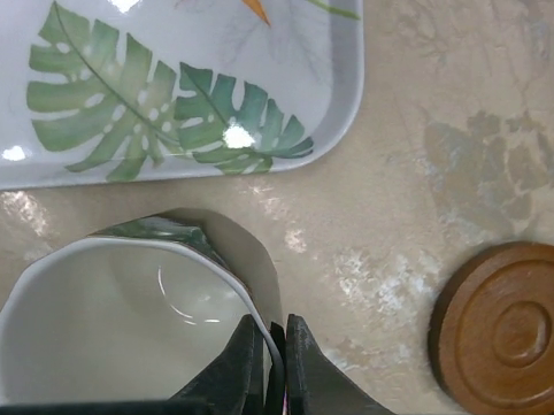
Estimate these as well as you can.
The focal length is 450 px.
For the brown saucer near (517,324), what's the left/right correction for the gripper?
Roughly 14.1cm right.

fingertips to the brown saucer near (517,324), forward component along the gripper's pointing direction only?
Around 6.3cm to go.

